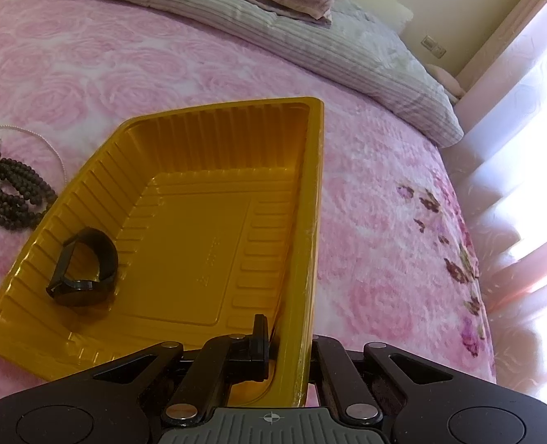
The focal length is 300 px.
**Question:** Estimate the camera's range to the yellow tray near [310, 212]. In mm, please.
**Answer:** 146mm

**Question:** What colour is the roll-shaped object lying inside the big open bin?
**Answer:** The roll-shaped object is black.

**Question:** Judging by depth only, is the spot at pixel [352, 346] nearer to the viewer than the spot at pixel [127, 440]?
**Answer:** no

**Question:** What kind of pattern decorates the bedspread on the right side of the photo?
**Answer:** Small floral clusters

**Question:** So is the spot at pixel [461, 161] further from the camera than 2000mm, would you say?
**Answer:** no

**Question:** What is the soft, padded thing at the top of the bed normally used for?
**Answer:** It looks like a pillow, which is normally used to rest your head on while sleeping.

